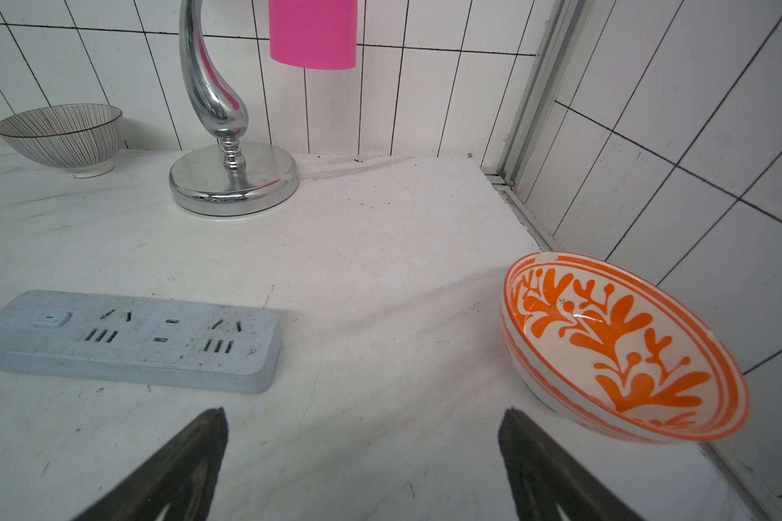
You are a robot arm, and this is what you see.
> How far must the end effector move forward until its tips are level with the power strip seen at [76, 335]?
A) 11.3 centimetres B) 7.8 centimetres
B
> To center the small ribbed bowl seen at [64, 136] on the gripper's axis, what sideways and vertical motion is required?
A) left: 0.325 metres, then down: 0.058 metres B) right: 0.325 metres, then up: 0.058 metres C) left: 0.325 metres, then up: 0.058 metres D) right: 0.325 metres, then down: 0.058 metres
C
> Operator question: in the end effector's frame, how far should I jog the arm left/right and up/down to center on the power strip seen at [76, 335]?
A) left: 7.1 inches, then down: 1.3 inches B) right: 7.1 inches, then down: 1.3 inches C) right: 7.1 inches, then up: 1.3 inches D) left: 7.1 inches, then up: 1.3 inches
A
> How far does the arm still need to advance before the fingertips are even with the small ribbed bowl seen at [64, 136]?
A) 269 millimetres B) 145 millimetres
A
